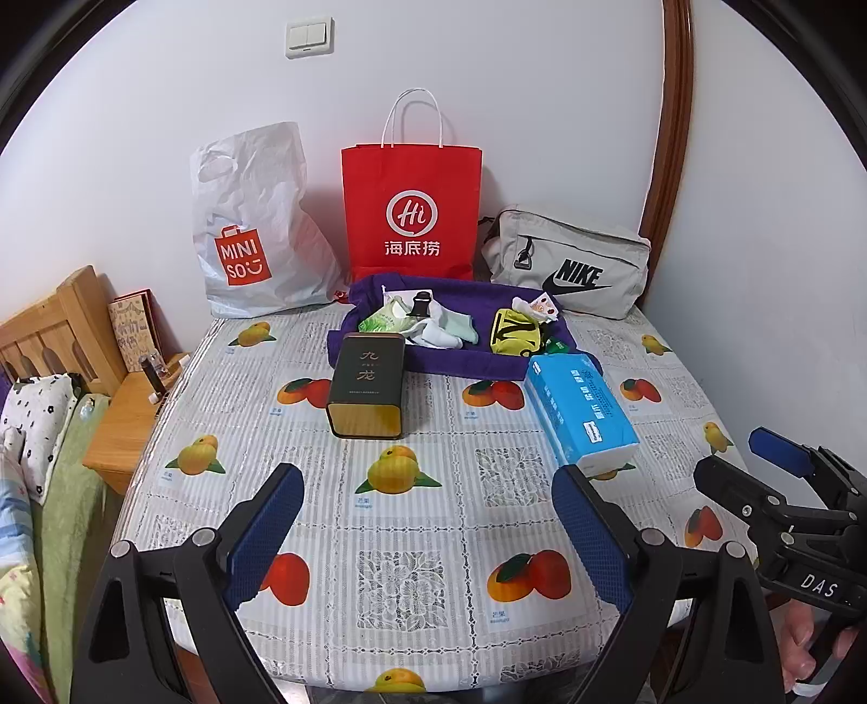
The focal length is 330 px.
[request] Tell me how wide the dark tin @ (369, 385) is. [inches]
[reply] I'd put it at 3.1in.
[request] Camera-to-red paper bag @ (412, 212) range (inches)?
[reply] The depth is 19.9in.
[request] Camera distance of the fruit-print tablecloth @ (418, 564) (inches)?
[reply] It's about 10.7in away.
[request] How far away does the white Miniso bag @ (255, 239) sit from the point where this was shot (inches)?
[reply] It's roughly 16.4in from the lens.
[request] As seen in the photo, which lies farther from the camera: the grey Nike pouch @ (569, 266) or the purple cloth bag @ (466, 366)?
[reply] The grey Nike pouch, I'd say.
